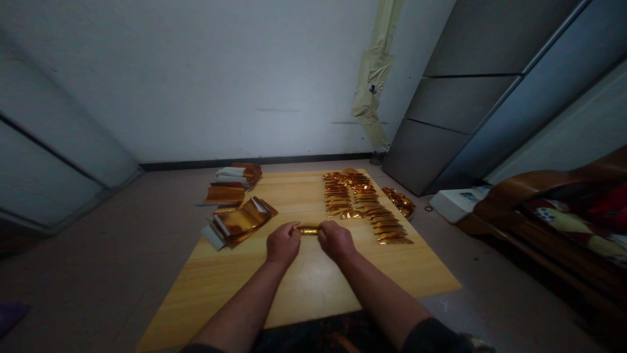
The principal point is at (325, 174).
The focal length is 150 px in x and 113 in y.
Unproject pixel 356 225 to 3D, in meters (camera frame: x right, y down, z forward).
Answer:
(0.094, 0.203, 0.464)

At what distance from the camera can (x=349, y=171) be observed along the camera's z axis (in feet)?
2.436

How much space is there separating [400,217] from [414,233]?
0.232ft

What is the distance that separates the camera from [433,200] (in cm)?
121.7

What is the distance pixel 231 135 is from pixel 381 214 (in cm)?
163.5

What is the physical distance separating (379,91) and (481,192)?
53.75 inches

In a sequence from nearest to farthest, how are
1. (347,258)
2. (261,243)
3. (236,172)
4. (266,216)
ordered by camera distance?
(347,258)
(261,243)
(266,216)
(236,172)

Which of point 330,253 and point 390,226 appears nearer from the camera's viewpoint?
point 330,253

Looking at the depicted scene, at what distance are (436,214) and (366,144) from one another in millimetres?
1152

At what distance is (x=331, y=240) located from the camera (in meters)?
0.365

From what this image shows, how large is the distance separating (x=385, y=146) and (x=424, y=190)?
898 mm

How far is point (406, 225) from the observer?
0.469m

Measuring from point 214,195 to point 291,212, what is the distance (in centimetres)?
30.6

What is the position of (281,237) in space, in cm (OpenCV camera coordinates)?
(-10.0, 19.1, 35.1)

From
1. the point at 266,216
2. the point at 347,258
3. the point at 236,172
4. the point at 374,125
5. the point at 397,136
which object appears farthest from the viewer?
the point at 374,125

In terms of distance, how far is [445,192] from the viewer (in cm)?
116.4

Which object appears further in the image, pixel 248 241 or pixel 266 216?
pixel 266 216

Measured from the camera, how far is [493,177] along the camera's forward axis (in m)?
1.419

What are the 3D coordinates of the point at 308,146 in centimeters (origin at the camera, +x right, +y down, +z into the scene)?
(-18.4, -39.5, 166.4)

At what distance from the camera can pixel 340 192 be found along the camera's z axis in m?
0.590

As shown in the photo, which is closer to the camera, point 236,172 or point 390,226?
point 390,226

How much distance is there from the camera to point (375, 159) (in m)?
1.889

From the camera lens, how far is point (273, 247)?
344mm
